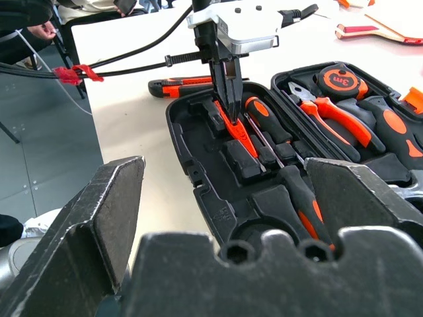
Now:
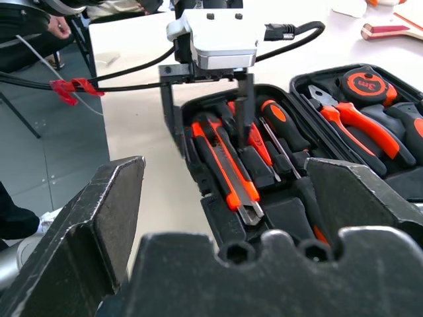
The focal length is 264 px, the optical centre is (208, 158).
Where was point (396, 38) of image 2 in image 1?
[366, 37]
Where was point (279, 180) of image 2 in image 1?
[265, 170]
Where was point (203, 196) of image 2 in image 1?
[195, 187]
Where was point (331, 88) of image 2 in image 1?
[309, 84]
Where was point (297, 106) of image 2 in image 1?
[279, 102]
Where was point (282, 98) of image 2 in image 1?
[264, 94]
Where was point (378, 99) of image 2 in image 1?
[351, 93]
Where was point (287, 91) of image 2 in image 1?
[269, 88]
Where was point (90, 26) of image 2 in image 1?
[72, 27]
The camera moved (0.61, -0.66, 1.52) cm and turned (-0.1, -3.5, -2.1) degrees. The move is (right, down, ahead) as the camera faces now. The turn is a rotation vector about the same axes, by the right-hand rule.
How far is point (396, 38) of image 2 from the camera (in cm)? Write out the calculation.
Same point in image 1: (366, 37)
Lens distortion: small
With the camera's turn undone = (366, 37) rotated by (0.1, 3.5, 2.1) degrees = (394, 38)
Parallax in x = 394 - 396 = -2 px, too small to triangulate
Depth by eye ~ 41.2 cm
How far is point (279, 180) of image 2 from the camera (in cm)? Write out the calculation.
Same point in image 1: (265, 170)
Lens distortion: small
With the camera's turn undone = (265, 170) rotated by (0.1, 3.5, 2.1) degrees = (282, 172)
Parallax in y = 172 - 180 = -8 px, too small to triangulate
Depth by eye ~ 24.7 cm
